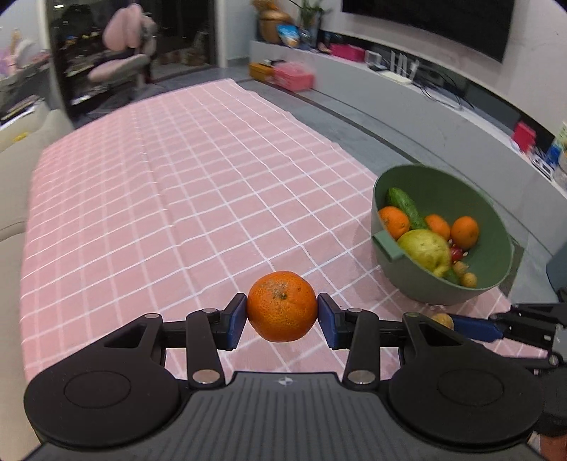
[INFO] more distant: the surface at (x=470, y=152) or the surface at (x=197, y=58): the surface at (x=197, y=58)
[INFO] measured depth of the surface at (x=86, y=112): 168.5cm
[INFO] distance camera to the surface at (x=316, y=167): 44.1cm
[INFO] the surface at (x=471, y=274)/the surface at (x=459, y=67) farther from lens: the surface at (x=459, y=67)
